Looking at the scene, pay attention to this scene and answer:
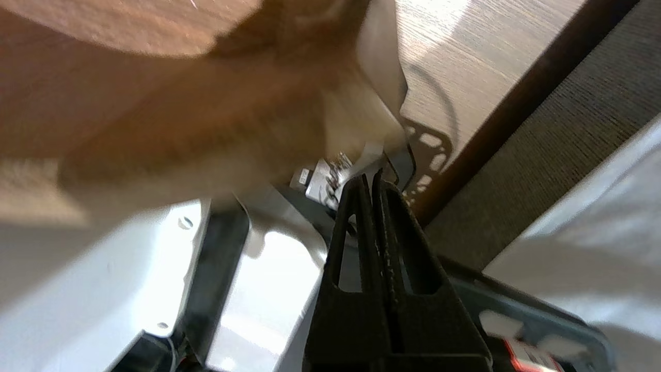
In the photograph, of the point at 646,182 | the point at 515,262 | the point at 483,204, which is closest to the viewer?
the point at 646,182

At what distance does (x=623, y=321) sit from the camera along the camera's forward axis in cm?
26.6

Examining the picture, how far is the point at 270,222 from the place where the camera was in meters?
0.195

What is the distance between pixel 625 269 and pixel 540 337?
124 mm

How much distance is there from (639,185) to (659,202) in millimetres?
23

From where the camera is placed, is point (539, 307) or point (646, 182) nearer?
point (539, 307)

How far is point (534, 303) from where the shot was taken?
0.229 metres

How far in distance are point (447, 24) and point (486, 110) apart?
0.595ft

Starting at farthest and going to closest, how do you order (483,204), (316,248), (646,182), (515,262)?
(483,204) > (515,262) > (646,182) > (316,248)

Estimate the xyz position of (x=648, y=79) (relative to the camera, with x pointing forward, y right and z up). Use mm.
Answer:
(348, 339, 117)

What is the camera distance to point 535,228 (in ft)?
1.276

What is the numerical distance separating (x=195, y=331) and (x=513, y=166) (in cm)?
48.4

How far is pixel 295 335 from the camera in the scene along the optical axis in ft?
0.769

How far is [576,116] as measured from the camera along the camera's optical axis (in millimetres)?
426

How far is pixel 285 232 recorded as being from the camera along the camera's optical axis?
0.646 feet

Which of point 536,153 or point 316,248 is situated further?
point 536,153

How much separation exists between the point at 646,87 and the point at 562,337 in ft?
0.977

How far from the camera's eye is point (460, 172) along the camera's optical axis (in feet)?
2.386

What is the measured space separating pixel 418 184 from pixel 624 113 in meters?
0.430

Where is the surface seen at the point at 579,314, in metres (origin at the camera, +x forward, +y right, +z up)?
(0.297, 0.226, -0.113)

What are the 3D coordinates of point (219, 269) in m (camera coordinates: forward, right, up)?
(0.219, -0.074, -0.053)

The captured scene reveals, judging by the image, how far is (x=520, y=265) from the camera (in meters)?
0.389

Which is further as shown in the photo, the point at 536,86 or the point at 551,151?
the point at 536,86
